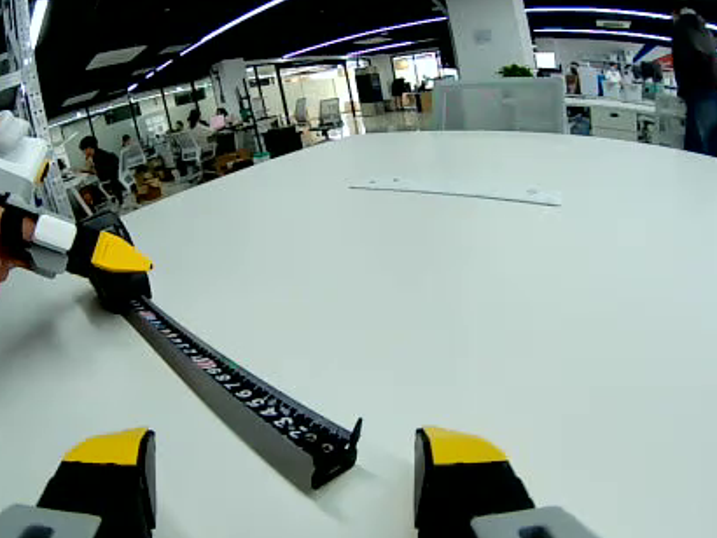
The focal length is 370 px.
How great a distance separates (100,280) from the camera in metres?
0.26

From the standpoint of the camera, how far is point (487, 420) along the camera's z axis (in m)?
0.15

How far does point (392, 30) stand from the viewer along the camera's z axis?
195.71 inches

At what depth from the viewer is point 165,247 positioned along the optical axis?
1.366 feet

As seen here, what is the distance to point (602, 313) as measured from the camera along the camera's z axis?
198 mm

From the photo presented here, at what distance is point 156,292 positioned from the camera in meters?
0.30

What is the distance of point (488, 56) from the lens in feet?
13.85

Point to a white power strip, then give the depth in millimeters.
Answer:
[457,193], 444 millimeters

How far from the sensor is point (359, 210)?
1.411ft

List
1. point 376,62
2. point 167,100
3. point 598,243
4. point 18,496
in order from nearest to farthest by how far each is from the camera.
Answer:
point 18,496, point 598,243, point 167,100, point 376,62

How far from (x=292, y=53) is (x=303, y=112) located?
994mm

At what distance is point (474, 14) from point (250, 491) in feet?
18.18

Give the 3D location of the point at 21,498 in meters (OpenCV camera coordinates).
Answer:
(-0.158, 0.120, 0.098)

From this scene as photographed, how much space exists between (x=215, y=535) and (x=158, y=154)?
578.3 cm

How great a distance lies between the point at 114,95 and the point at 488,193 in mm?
5894

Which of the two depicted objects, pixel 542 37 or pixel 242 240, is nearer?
pixel 242 240

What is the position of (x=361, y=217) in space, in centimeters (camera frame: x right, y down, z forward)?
(0.4, -5.7, 40.9)

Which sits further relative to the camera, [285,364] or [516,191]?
[516,191]
